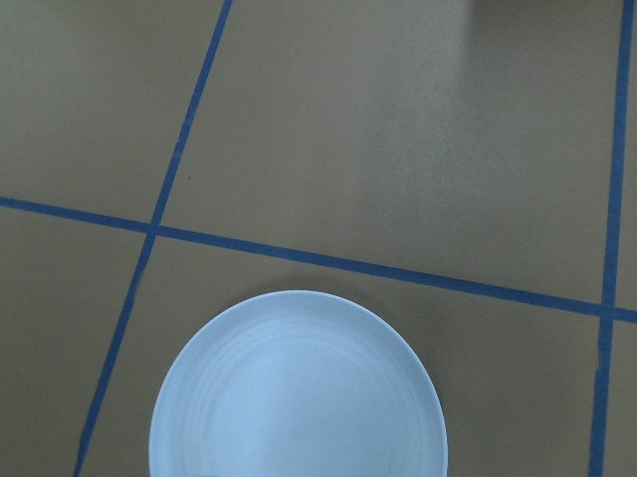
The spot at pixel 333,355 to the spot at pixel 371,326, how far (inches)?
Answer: 1.7
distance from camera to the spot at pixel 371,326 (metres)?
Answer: 0.373
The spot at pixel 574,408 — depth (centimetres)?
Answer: 35.5
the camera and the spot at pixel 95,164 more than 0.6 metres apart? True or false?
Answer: False
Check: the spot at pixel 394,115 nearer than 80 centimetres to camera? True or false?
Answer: True
